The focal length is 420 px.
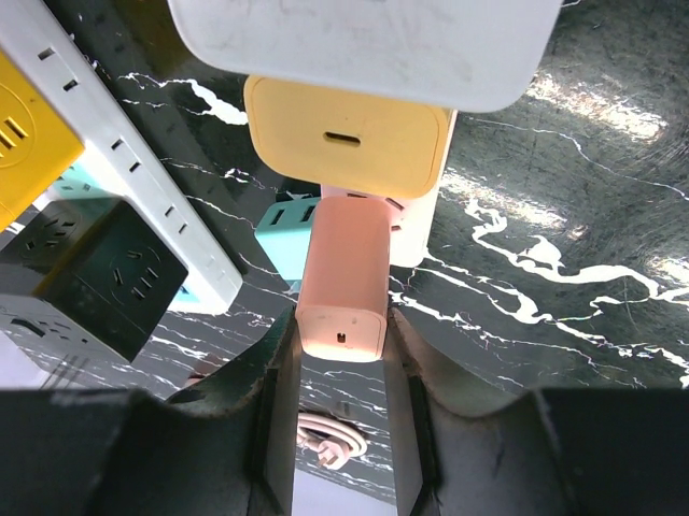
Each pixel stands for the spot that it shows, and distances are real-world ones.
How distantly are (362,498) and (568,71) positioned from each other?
84.4 centimetres

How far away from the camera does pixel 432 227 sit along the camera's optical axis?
0.199 m

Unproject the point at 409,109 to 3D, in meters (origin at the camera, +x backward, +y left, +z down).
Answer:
(-0.078, -0.011, -0.028)

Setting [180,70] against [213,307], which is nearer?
[180,70]

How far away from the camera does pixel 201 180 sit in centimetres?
22.1

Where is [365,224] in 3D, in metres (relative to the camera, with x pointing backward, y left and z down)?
(-0.143, -0.006, -0.013)

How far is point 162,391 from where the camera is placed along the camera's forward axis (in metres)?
0.078

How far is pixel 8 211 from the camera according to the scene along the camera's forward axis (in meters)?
0.153

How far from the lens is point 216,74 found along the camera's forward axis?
16.8 centimetres

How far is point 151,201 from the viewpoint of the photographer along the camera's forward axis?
21.1 centimetres

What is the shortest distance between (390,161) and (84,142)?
156 millimetres

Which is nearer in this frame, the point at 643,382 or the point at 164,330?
the point at 643,382

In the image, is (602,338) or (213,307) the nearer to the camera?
(602,338)

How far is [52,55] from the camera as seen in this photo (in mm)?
166

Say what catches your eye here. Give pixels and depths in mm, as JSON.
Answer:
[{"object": "black cube", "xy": [92, 272], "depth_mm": 184}, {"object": "yellow adapter", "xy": [345, 133], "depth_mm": 86}, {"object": "teal adapter", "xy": [282, 228], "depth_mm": 196}, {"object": "yellow cube", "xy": [24, 131], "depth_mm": 156}, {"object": "white strip", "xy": [141, 194], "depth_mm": 206}, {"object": "pink plug", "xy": [342, 270], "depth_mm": 132}]

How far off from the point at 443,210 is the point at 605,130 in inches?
2.72

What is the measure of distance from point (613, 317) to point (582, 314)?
0.045 feet

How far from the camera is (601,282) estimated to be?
19.4 cm
